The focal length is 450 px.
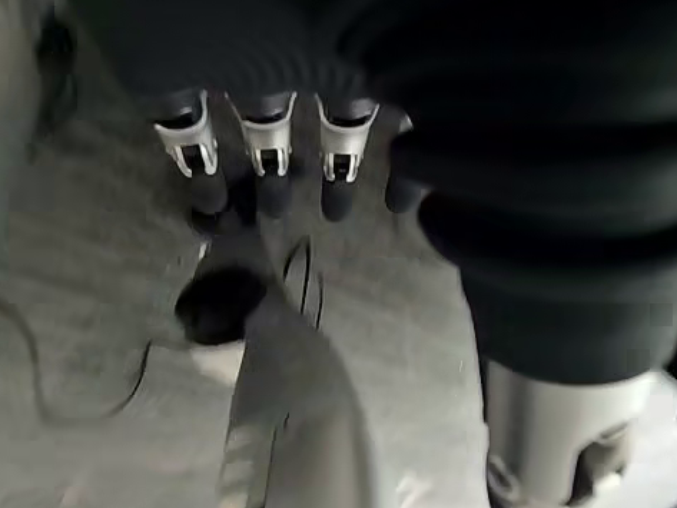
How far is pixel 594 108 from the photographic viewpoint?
0.166ft

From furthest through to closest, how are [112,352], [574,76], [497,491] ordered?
[112,352]
[497,491]
[574,76]

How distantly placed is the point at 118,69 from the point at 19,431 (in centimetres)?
105.7

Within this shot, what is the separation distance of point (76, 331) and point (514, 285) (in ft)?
2.90

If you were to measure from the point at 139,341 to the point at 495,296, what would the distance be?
880 mm

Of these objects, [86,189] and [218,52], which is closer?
[218,52]

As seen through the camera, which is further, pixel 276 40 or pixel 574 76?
pixel 276 40

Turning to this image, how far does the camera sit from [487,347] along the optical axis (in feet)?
0.26

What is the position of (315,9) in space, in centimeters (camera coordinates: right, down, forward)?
(-0.3, -3.1, 6.2)

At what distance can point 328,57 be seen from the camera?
6.9 centimetres

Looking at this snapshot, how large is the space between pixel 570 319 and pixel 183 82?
0.08 m

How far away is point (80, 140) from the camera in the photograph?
0.63 m

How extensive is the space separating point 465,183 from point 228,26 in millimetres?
42

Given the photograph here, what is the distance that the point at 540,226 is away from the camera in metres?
0.06

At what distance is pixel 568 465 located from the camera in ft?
0.28

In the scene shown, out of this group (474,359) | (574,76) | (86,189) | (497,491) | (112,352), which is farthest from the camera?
(474,359)

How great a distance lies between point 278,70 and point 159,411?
1.02 m

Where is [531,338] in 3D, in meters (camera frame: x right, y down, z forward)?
(0.031, 0.014, 0.072)

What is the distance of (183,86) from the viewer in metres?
0.09

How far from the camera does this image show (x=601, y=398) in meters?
0.07

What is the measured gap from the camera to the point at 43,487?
0.96 metres

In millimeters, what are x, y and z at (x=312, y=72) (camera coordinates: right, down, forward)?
(-4, -28, 74)

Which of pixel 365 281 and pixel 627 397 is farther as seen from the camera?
pixel 365 281
